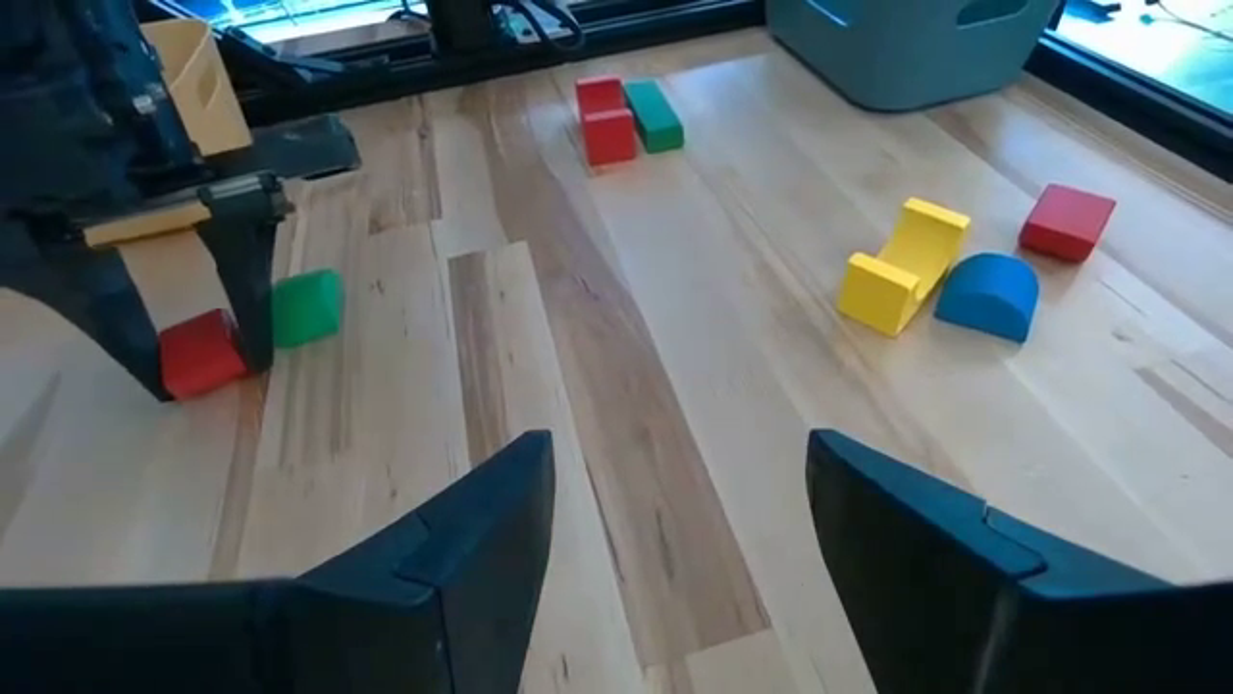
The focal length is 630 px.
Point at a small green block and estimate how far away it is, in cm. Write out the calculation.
Position in the image: (305, 305)
Endpoints: (305, 272), (310, 341)
Span in the image = √((310 - 305)² + (341 - 272)²) = 69 px
Physical span ≈ 3.5 cm
Depth = focal length × physical span / span in the image = 630 × 3.5 / 69 = 32.0 cm
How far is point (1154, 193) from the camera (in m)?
0.327
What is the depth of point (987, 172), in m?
0.353
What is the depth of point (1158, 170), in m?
0.341
